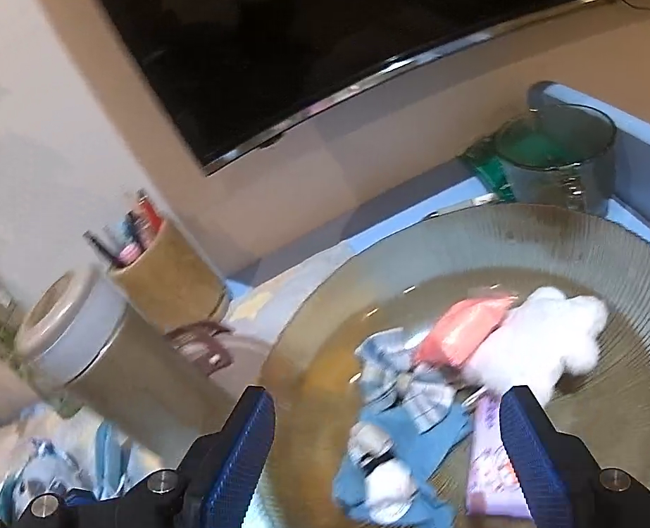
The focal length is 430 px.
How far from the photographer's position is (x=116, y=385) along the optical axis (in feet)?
0.694

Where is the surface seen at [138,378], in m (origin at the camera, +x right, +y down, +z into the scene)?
(-0.105, 0.061, 0.219)

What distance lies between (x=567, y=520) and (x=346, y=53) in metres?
0.340

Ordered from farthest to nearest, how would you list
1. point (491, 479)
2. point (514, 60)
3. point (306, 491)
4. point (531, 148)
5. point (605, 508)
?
point (514, 60), point (531, 148), point (306, 491), point (491, 479), point (605, 508)

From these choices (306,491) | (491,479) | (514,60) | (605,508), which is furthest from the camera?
(514,60)

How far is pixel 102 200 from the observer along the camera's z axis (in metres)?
0.460

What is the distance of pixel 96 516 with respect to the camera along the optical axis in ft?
0.226

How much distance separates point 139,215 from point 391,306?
285 millimetres

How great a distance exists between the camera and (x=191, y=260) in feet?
1.505

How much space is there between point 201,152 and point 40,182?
0.248 meters

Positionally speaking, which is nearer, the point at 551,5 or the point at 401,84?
the point at 551,5

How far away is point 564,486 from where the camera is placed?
2.54 inches

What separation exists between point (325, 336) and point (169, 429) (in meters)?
0.133

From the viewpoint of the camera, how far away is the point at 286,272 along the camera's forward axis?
0.484 meters

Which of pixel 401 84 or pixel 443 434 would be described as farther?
pixel 401 84

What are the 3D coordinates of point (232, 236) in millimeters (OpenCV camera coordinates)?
(-113, -33, 517)

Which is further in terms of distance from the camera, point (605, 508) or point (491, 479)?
point (491, 479)

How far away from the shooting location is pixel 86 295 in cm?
19.7

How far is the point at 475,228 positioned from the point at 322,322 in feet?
0.446

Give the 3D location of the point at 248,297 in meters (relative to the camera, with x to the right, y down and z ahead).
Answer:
(-0.086, 0.037, 0.482)

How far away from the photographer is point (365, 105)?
0.451 metres

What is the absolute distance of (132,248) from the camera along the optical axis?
0.420 meters

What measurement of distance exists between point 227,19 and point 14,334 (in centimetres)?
46.9
